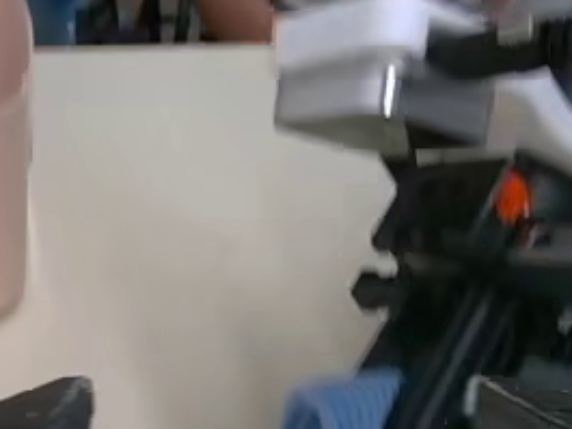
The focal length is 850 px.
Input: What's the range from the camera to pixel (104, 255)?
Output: 383 mm
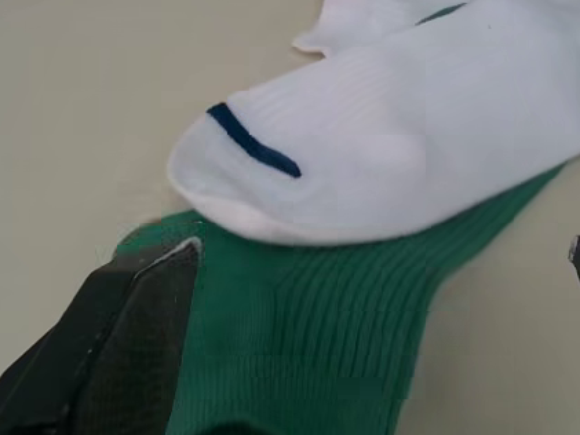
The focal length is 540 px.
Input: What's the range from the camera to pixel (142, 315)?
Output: 76 mm
